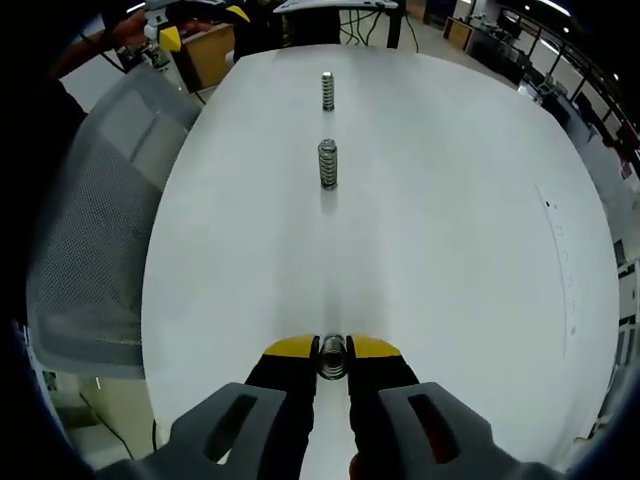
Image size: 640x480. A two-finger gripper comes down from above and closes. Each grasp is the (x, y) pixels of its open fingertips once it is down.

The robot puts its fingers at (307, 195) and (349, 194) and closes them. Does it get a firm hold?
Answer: No

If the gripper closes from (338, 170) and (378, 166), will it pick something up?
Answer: No

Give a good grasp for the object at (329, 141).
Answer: [[297, 167], [358, 172]]

